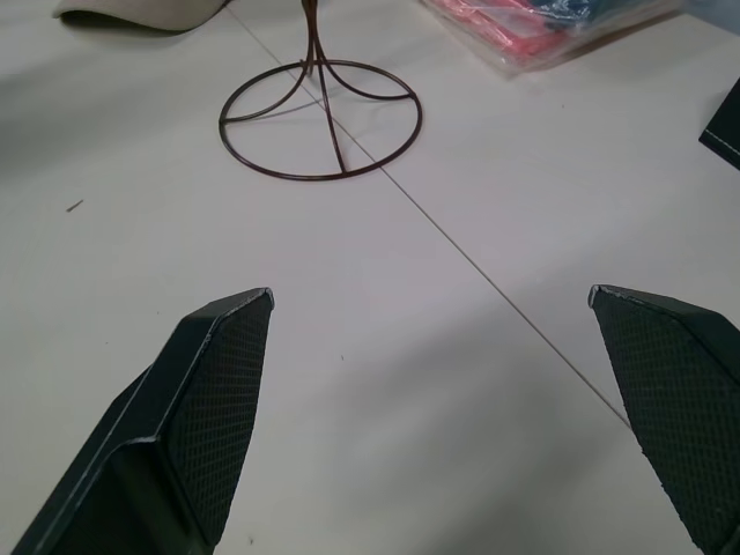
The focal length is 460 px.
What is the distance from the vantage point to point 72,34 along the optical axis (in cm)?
44.1

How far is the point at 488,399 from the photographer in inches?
8.43

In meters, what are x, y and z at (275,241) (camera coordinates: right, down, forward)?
(-0.054, -0.022, 0.281)

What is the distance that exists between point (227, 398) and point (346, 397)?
0.145 metres

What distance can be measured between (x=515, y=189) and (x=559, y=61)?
170 millimetres

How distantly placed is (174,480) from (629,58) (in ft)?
1.563

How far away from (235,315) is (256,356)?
1.4 cm

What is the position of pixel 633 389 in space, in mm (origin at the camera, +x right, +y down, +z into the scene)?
(52, 22, 87)

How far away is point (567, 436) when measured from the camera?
0.199m

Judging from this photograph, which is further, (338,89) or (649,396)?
(338,89)

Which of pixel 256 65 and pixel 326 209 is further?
pixel 256 65

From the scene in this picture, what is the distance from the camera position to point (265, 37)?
0.429 metres

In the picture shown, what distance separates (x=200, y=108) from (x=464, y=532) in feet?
1.136

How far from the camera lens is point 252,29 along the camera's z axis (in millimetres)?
441

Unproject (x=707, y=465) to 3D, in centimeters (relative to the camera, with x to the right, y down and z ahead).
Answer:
(5.2, 2.9, 6.8)

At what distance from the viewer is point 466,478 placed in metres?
0.193

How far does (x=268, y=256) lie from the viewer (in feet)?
0.900

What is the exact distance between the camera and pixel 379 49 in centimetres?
41.1

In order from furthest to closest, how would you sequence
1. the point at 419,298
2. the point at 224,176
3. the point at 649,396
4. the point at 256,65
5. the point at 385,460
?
the point at 256,65 > the point at 224,176 > the point at 419,298 > the point at 385,460 > the point at 649,396

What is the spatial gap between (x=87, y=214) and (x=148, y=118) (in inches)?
4.05

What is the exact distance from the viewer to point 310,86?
14.81 inches

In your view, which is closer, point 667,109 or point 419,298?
point 419,298

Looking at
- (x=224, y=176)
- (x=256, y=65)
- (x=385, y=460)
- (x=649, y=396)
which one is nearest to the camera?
(x=649, y=396)
